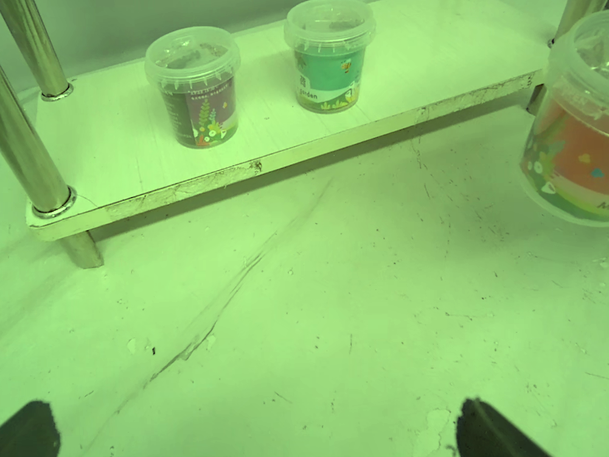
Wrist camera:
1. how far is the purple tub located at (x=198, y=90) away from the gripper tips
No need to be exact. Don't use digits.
Twenty-three centimetres
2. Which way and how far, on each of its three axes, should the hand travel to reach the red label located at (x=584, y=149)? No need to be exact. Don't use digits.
Right: thirteen centimetres; up: three centimetres; forward: nine centimetres
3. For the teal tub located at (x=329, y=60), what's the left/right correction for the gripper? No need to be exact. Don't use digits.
Right: five centimetres
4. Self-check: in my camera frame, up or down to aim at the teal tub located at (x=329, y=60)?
Up
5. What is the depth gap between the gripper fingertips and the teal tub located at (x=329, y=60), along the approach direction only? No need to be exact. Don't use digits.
Twenty-five centimetres
